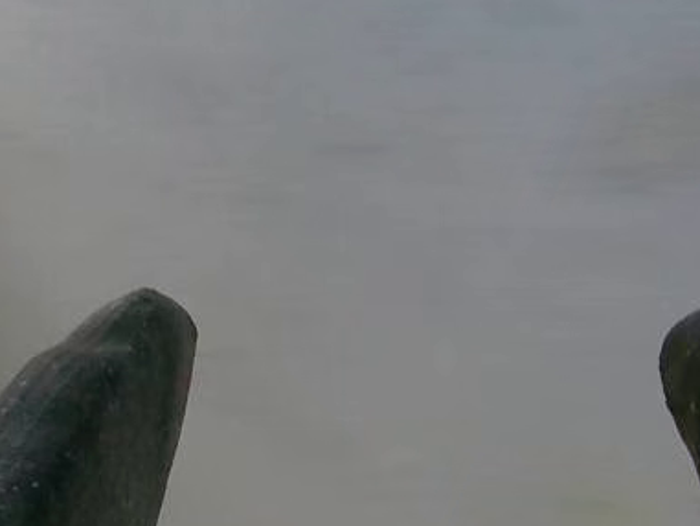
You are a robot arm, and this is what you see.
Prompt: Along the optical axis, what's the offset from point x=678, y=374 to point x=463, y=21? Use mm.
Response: About 256 mm

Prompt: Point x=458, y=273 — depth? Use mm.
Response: About 393 mm

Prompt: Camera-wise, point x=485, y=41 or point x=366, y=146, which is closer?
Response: Point x=485, y=41

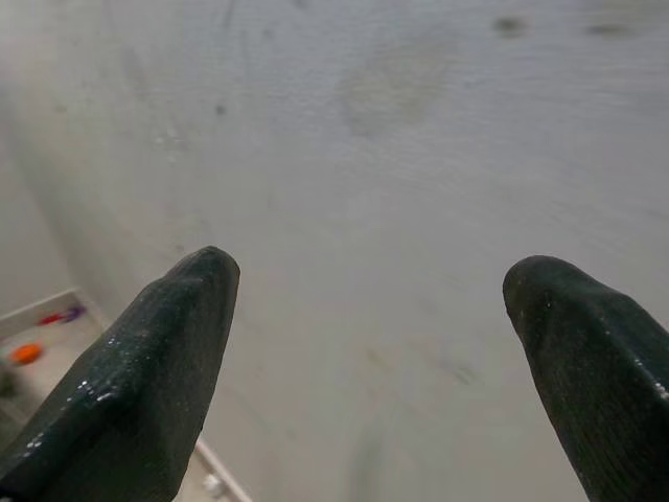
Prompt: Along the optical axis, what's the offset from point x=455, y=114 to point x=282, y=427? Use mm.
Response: About 306 mm

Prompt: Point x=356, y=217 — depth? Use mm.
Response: About 269 mm

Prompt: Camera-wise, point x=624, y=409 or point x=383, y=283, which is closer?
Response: Point x=624, y=409

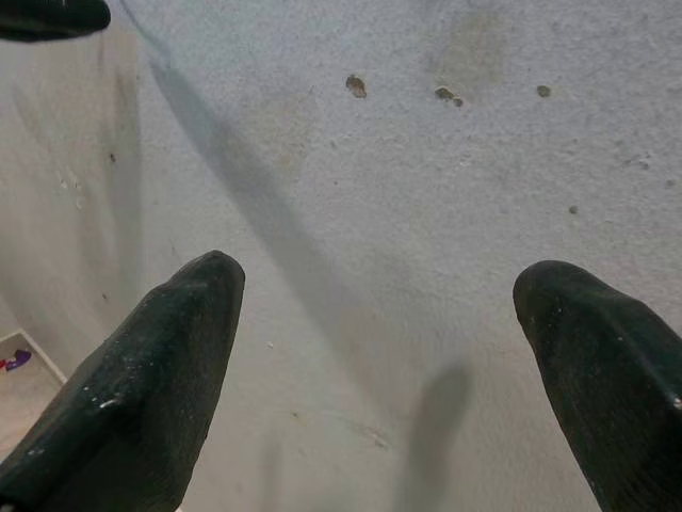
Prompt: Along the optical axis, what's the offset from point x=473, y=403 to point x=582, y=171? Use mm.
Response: About -60 mm

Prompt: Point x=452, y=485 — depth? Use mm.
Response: About 205 mm

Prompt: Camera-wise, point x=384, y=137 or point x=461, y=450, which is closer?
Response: Point x=384, y=137

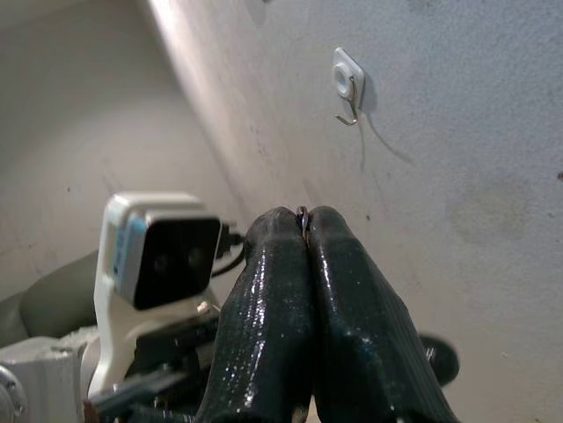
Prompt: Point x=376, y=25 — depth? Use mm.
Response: About 266 mm

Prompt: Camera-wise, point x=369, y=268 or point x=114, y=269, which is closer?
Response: Point x=369, y=268

